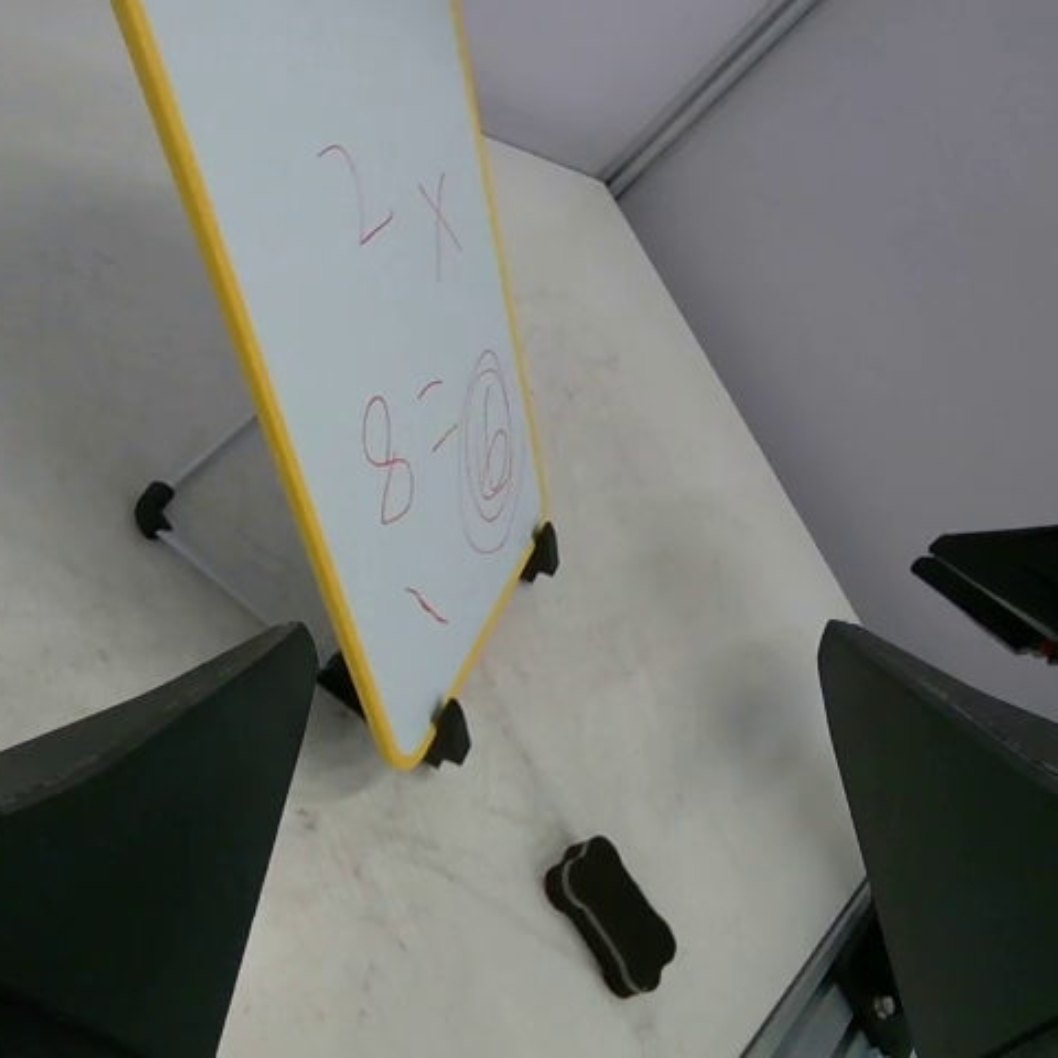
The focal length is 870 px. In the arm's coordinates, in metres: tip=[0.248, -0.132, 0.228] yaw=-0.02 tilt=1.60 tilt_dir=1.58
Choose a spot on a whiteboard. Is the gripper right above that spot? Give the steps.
Whiteboard: pixel (316, 120)
Where the gripper would land: (108, 940)
Gap right in the image: about -0.066 m (measured parallel to the ground, though from here the point appears right of the landing spot)
Gap up in the image: about 0.201 m
Image right, in the arm's axes = (cos(yaw), sin(yaw)) = (cos(-0.02), sin(-0.02)) = (1.000, -0.020)
Image up, in the arm's axes = (-sin(yaw), cos(yaw)) = (0.020, 1.000)
Move = gap right * image right + gap up * image up = -0.066 * (1.000, -0.020) + 0.201 * (0.020, 1.000) = (-0.062, 0.202) m
New position = tip + move = (0.248, -0.132) + (-0.062, 0.202) = (0.186, 0.070) m
Distance to move = sqrt((-0.062)^2 + 0.202^2) = 0.211 m
Lined up (within 0.02 m)? 0.211 >= 0.02, so no
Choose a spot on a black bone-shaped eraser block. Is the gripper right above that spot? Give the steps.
Black bone-shaped eraser block: pixel (591, 887)
Where the gripper would land: (108, 940)
Gap right in the image: about 0.202 m
Gap up in the image: about 0.064 m
Image right, in the arm's axes = (cos(yaw), sin(yaw)) = (cos(-0.02), sin(-0.02)) = (1.000, -0.020)
Image up, in the arm's axes = (-sin(yaw), cos(yaw)) = (0.020, 1.000)
Move = gap right * image right + gap up * image up = 0.202 * (1.000, -0.020) + 0.064 * (0.020, 1.000) = (0.203, 0.060) m
New position = tip + move = (0.248, -0.132) + (0.203, 0.060) = (0.451, -0.072) m
Distance to move = sqrt(0.203^2 + 0.060^2) = 0.212 m
Lined up (within 0.02 m)? 0.212 >= 0.02, so no
